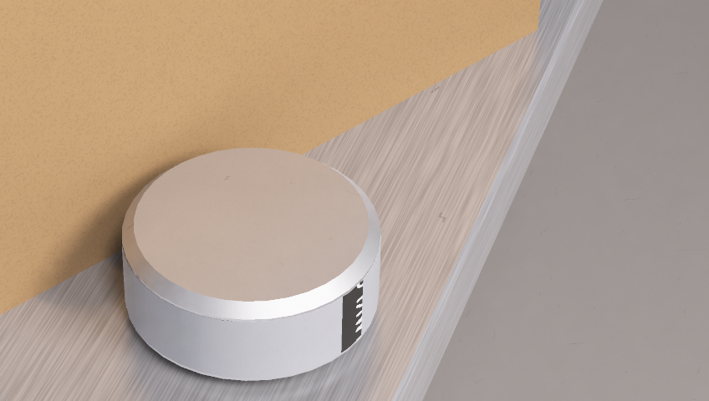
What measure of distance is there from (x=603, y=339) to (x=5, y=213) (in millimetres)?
1148

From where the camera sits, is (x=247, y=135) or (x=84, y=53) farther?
(x=247, y=135)

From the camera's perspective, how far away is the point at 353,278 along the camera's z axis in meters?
0.743

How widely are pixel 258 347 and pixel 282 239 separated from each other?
0.125 feet

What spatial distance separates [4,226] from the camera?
0.753m

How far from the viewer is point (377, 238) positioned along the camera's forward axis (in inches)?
29.88

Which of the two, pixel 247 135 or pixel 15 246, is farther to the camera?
pixel 247 135

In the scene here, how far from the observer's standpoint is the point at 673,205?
197.7cm

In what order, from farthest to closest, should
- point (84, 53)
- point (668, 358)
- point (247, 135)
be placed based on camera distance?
point (668, 358), point (247, 135), point (84, 53)

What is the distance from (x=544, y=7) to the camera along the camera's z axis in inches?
36.01

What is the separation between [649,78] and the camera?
2.113 m

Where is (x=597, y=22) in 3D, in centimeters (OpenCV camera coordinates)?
(22.8, -16.7, 217.7)

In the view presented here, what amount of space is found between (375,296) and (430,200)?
0.068 m

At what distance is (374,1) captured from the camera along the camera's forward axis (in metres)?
0.824

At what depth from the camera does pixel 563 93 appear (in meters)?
2.093

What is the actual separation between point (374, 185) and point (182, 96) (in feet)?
0.285

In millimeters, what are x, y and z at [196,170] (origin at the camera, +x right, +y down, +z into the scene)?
(-53, -10, 779)

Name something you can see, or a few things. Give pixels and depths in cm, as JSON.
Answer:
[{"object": "can", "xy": [251, 264], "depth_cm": 74.3}]
